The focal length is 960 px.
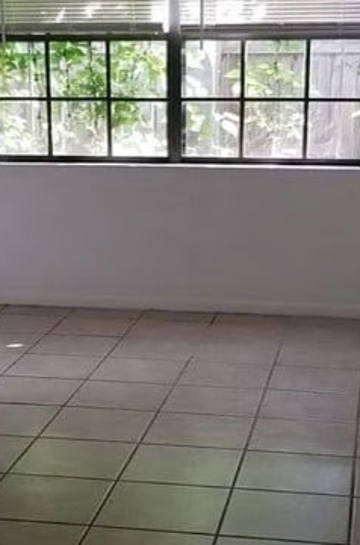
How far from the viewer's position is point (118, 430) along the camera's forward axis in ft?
11.4

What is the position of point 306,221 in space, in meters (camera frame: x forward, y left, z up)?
(4.90, -0.64, 0.26)

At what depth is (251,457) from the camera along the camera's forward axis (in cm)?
326

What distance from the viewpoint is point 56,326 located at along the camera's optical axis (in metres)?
4.79

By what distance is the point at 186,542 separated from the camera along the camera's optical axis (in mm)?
2710

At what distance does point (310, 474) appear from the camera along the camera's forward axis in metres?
3.15

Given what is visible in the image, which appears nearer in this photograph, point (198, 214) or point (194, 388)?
point (194, 388)

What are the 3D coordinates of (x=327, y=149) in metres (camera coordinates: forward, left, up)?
(4.89, -0.74, 0.62)

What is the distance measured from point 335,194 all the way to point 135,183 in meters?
1.02

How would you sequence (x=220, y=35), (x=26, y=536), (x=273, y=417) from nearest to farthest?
(x=26, y=536), (x=273, y=417), (x=220, y=35)

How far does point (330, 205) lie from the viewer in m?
4.86

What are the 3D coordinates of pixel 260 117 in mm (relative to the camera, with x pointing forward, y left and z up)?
(4880, -409, 788)

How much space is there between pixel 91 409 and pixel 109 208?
159 centimetres

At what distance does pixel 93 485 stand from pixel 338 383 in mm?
1336

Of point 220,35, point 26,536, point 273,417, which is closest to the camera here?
point 26,536

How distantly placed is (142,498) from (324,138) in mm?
2501

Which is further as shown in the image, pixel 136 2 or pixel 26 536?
pixel 136 2

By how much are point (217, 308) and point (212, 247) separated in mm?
321

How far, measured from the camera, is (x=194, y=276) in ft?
16.5

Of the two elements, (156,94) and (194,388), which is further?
(156,94)

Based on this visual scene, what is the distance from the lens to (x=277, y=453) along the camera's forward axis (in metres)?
3.30

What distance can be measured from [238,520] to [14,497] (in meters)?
0.69

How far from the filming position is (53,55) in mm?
4914
